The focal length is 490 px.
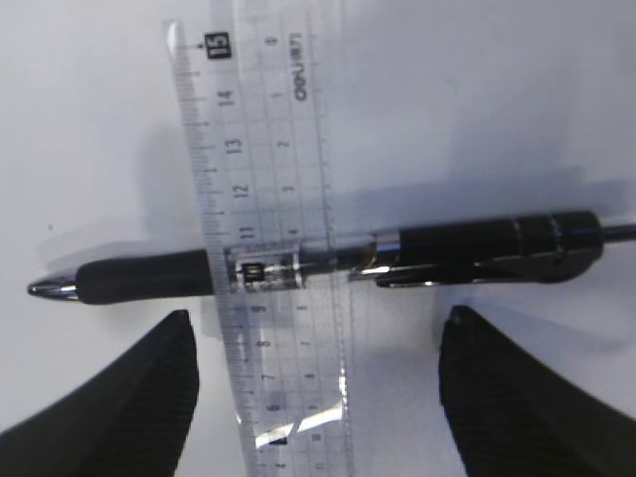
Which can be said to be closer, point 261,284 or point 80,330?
point 261,284

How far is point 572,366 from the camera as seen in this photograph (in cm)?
12.3

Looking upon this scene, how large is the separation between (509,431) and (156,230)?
92mm

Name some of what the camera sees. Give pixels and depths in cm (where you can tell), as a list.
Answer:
- clear ruler (266, 249)
- black pen (328, 260): 11.5 cm

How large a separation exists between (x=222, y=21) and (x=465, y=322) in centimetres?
8.6

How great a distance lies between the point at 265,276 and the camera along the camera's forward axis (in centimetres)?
11.5

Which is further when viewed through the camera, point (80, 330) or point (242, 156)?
point (80, 330)

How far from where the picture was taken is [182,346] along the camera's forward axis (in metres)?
0.107

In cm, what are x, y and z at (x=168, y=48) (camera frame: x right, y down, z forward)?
(-3.5, -4.0, 11.4)

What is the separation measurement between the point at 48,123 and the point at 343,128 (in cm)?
7.4

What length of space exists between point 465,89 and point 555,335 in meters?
0.064

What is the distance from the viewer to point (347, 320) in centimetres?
12.7

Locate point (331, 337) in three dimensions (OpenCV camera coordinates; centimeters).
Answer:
(0.3, 3.0, 12.4)

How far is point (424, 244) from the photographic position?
11.1cm

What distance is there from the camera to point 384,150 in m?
0.113

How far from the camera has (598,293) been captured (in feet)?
0.383

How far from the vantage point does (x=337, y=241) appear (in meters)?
0.117
